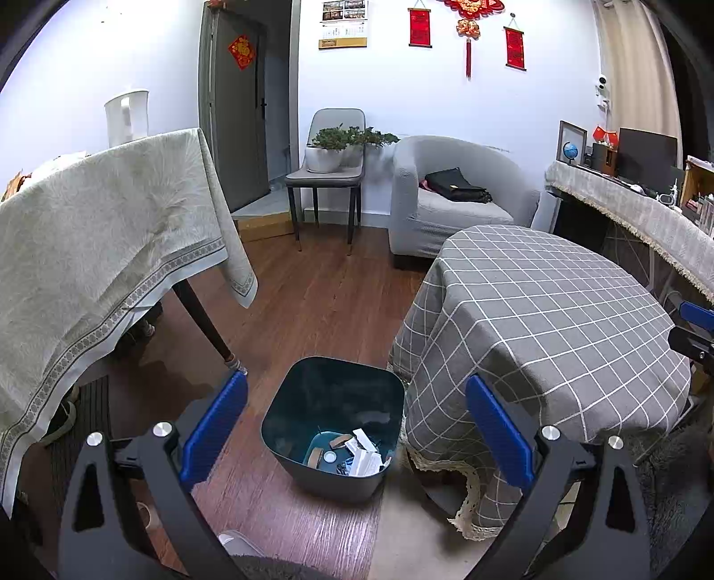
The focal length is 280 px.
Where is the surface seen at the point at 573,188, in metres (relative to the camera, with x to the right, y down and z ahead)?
(1.276, -0.626, 1.133)

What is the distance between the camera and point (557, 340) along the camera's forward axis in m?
0.225

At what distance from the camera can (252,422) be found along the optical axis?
2.236ft

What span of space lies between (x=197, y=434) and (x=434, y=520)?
2.166 feet

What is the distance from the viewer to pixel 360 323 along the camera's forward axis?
1.047 meters

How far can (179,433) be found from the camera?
6.5cm

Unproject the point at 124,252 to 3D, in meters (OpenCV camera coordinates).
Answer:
(-0.361, -0.068, 0.312)

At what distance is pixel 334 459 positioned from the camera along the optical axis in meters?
0.595

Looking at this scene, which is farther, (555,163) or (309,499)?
(555,163)

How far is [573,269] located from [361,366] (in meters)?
0.432

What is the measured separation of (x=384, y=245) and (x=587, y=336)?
4.771 ft

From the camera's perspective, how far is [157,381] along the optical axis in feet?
2.464

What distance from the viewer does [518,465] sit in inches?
2.37

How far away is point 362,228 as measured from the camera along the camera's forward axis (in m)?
1.858

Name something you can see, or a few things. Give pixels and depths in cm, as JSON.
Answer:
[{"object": "round table", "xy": [536, 312], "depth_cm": 26.4}]

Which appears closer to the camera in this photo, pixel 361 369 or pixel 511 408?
pixel 511 408

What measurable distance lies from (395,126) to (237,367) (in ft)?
5.235

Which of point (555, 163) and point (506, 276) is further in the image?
point (555, 163)
